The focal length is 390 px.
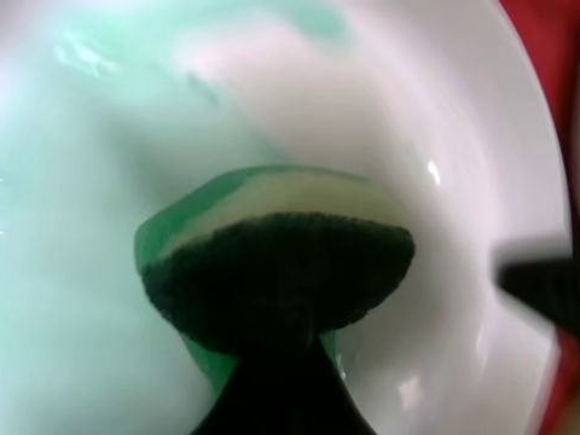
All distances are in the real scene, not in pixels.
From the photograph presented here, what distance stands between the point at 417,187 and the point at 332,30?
0.164 ft

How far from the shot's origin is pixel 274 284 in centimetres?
8.7

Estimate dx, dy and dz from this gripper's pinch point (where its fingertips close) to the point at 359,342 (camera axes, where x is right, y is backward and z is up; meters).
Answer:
(0.022, -0.019, -0.002)

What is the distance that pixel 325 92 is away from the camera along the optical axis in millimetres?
108

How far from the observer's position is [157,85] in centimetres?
8.3

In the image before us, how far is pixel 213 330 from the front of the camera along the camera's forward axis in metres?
0.084

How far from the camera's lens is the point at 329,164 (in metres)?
0.101

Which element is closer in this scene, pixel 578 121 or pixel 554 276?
pixel 554 276

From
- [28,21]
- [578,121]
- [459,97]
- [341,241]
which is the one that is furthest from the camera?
[578,121]

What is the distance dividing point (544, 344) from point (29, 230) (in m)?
0.170

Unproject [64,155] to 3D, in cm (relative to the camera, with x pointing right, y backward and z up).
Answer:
(-4.6, -7.9, 1.3)

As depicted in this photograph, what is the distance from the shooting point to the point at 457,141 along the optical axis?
0.385ft

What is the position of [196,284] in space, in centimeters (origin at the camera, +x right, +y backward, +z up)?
(-2.0, -8.2, -1.4)

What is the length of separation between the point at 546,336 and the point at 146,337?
143 mm

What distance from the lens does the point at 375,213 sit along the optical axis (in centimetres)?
11.1

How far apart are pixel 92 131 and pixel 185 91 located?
2.1cm

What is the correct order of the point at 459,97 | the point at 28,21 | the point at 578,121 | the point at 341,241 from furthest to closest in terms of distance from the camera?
the point at 578,121, the point at 459,97, the point at 341,241, the point at 28,21

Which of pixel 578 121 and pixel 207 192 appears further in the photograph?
pixel 578 121

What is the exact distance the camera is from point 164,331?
0.303 ft

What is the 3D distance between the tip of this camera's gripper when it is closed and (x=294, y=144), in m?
0.052

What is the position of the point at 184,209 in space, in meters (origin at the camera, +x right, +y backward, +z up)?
(-0.023, -0.086, 0.002)

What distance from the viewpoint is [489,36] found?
129mm

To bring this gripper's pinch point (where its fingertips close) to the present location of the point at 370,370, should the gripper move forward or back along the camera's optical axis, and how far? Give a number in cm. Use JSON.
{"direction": "forward", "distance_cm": 2.0}

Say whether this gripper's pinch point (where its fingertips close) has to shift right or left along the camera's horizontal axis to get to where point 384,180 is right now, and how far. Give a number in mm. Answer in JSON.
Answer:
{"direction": "right", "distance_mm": 28}

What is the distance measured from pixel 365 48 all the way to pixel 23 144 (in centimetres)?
8.8

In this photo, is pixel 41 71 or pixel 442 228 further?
pixel 442 228

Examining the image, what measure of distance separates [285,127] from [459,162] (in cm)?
5.7
